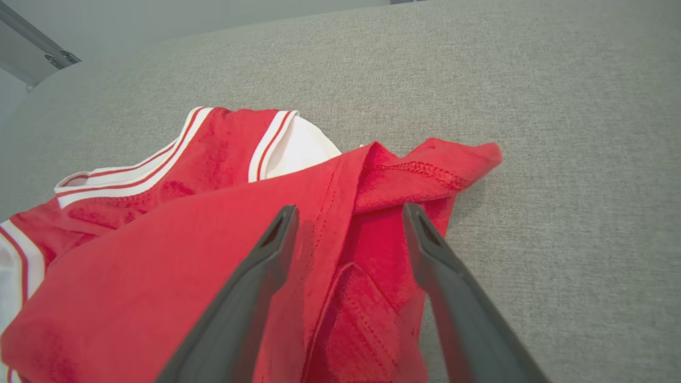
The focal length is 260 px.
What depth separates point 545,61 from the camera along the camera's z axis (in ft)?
0.636

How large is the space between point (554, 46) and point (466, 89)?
0.083m

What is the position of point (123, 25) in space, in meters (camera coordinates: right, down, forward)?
(-0.565, -0.431, 0.649)

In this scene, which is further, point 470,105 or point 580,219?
point 470,105

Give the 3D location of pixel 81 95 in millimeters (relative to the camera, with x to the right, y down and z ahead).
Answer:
(-341, -126, 327)

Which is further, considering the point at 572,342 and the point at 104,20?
the point at 104,20

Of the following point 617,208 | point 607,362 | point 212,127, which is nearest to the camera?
point 607,362

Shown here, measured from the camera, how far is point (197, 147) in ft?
0.665

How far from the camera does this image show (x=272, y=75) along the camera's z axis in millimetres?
251

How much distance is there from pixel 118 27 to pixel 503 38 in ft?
2.932

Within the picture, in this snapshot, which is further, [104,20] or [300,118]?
[104,20]

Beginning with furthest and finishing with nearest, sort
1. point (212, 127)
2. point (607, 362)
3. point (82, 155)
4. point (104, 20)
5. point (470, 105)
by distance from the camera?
1. point (104, 20)
2. point (82, 155)
3. point (212, 127)
4. point (470, 105)
5. point (607, 362)

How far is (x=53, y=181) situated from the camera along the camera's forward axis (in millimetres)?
262

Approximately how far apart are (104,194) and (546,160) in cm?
30.9

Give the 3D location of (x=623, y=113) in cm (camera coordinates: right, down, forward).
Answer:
(18.8, -5.1, 16.4)

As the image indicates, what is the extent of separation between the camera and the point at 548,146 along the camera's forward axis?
6.47 inches

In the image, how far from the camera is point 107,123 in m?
0.279

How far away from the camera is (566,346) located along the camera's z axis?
0.125 meters

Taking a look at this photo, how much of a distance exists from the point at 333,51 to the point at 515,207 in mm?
205

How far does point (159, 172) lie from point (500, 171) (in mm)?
250

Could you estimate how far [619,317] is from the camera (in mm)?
124

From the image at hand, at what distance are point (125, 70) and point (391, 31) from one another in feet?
1.111

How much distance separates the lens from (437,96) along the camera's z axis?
0.650ft
